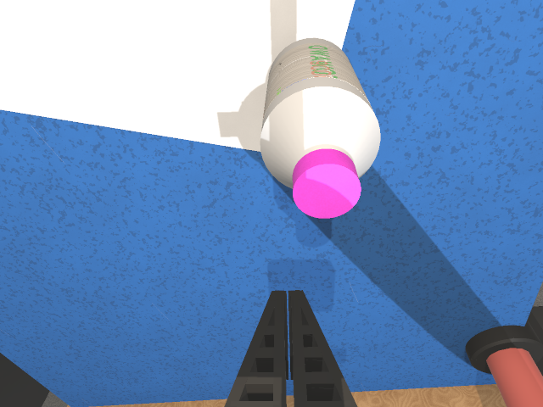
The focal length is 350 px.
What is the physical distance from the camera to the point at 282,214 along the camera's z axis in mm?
349

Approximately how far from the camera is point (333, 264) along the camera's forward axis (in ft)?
1.28

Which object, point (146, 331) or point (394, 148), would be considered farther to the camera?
point (146, 331)

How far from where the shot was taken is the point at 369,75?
262 mm

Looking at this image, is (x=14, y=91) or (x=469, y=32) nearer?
(x=469, y=32)

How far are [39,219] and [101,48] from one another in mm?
207

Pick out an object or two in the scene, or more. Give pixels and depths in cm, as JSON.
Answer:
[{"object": "bottle", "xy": [318, 127], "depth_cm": 16.2}]

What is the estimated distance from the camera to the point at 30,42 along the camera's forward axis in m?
0.26

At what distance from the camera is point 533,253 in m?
0.37

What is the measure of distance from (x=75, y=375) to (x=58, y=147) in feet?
1.49

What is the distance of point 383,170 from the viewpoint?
312 millimetres

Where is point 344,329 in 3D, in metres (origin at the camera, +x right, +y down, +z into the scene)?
(0.099, 0.170, 0.469)

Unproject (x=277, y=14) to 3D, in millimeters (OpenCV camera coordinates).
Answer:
(4, -129, 238)

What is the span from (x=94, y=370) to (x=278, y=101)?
1.930 feet

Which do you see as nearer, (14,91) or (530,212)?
(14,91)

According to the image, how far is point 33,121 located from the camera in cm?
29.5

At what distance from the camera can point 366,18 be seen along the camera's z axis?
0.24 meters

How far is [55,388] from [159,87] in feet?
2.02
